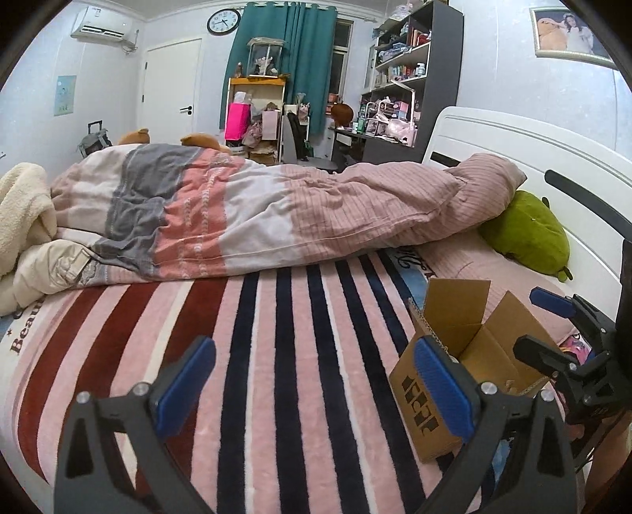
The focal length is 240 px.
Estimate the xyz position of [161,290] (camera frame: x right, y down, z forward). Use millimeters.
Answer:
(-312, 47, 418)

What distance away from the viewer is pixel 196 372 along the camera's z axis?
0.283 ft

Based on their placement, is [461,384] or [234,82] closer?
[461,384]

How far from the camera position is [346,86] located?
226.3 centimetres

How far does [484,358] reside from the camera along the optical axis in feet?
0.95

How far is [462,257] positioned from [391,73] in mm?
2026

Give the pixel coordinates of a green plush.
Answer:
[525, 233]

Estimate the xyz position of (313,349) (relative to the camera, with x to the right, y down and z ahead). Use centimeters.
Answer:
(-0.4, 13.0, 37.0)

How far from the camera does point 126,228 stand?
17.14 inches

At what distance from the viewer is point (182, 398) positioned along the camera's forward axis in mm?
72

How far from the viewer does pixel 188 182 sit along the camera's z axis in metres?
0.52

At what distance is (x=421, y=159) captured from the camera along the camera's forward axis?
52.28 inches

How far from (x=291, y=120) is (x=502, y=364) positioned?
6.612 feet

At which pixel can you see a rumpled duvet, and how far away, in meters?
(277, 214), 0.514 meters

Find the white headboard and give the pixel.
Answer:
(553, 166)

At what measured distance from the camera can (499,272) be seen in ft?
1.61

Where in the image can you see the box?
(456,352)

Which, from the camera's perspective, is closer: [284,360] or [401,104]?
[284,360]

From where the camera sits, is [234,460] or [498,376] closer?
[234,460]

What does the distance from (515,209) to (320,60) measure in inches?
103.34

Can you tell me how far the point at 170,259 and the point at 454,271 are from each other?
0.67 metres
